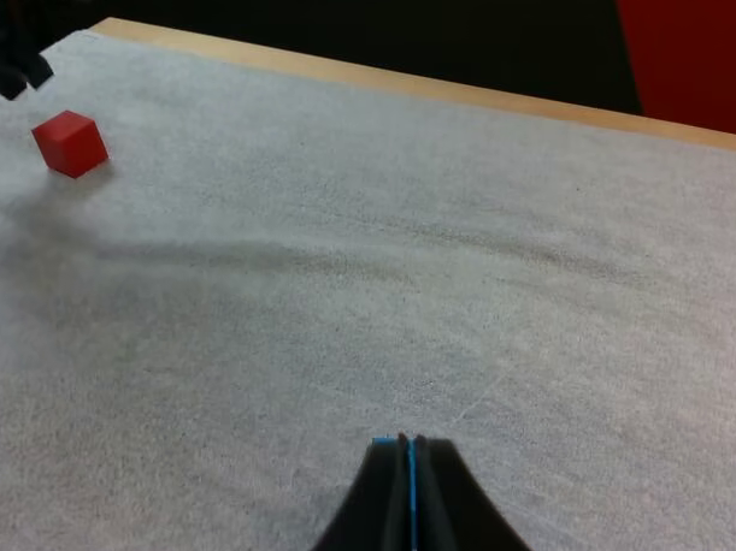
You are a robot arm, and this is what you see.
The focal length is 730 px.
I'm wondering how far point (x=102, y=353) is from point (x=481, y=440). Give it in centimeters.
Somewhere around 25.0cm.
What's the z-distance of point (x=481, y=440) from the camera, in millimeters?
The depth is 414mm.
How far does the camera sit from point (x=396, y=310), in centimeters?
49.4cm or so.
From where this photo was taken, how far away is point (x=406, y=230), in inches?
Its depth is about 21.9in.
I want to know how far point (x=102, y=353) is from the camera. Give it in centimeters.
Roughly 48.2cm from the viewpoint.
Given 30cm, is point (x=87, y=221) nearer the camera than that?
nope
